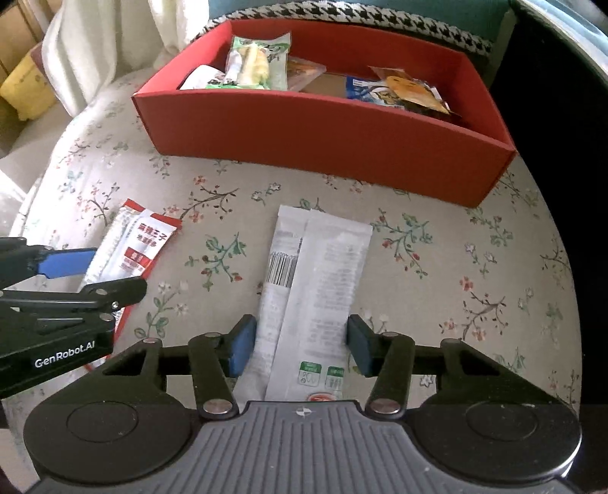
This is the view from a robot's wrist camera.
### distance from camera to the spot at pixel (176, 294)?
17.4 cm

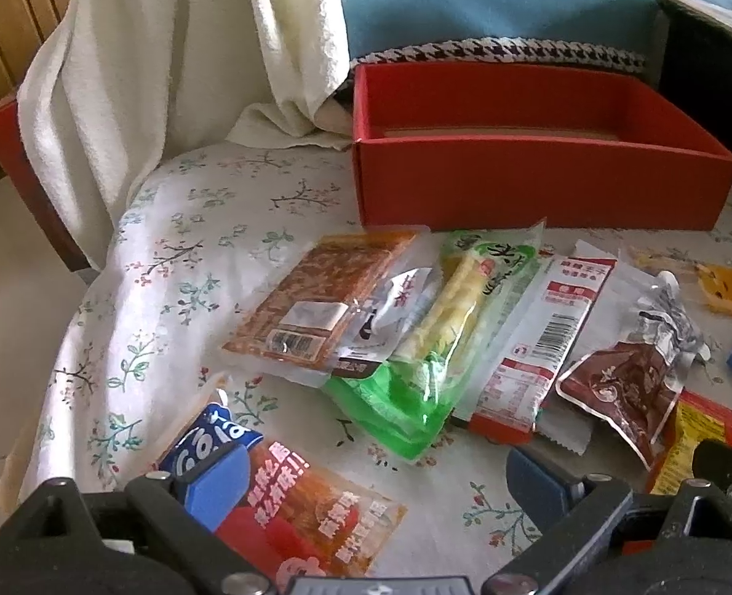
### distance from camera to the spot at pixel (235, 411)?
22.5 cm

